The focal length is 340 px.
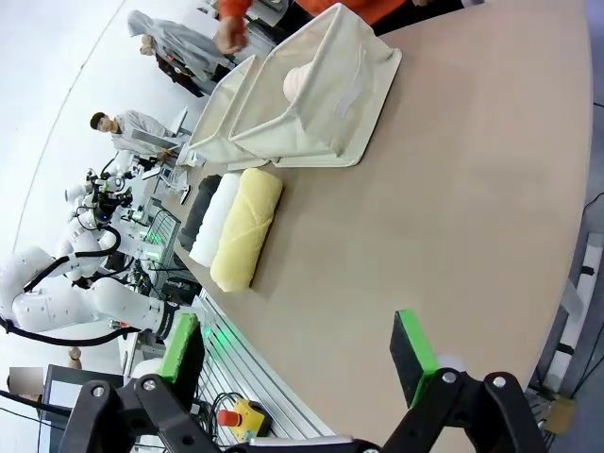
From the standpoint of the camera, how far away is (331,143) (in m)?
0.451

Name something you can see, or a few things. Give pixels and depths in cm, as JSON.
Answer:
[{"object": "yellow towel", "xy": [246, 226], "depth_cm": 59.1}]

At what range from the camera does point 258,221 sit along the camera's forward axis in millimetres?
594

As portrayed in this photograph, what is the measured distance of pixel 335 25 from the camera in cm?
41.5

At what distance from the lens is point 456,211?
12.80 inches

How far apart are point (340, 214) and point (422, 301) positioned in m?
0.192

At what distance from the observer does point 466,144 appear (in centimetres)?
33.8

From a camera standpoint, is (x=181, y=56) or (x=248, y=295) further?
(x=181, y=56)

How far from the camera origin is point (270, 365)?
0.483 metres

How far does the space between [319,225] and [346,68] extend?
22.9cm

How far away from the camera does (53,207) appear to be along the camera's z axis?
3.437m

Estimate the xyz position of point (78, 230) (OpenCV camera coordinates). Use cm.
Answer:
(-80.8, -0.8, 105.2)

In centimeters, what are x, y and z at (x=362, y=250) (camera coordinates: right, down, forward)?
(7.3, 2.1, 41.6)

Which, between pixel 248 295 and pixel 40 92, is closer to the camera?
pixel 248 295

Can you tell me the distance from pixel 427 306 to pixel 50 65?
481.5 cm

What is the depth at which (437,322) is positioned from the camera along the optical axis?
0.985 feet

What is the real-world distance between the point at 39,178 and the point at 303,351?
439.8 cm
